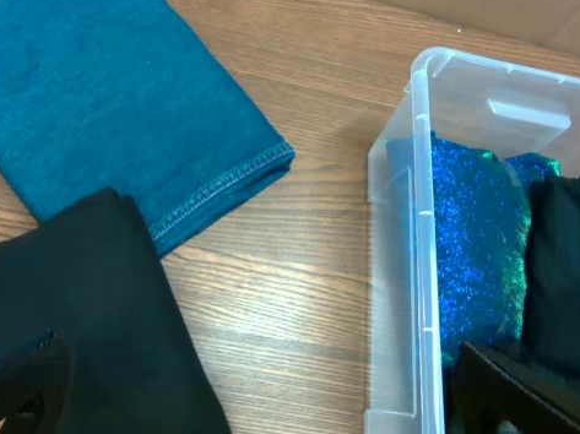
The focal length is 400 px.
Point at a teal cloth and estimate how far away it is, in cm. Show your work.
Location: (101, 103)
Edge pixels: (5, 177), (196, 37)
Span in pixels = √((196 - 5)² + (177 - 37)²) = 237 px
Real span ≈ 22.2 cm
Depth = focal length · real span / span in pixels = 400 · 22.2 / 237 = 37.5 cm
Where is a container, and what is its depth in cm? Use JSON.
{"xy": [507, 108], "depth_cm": 37.9}
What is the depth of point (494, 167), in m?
0.399
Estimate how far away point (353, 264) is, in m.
0.405
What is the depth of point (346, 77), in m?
0.482
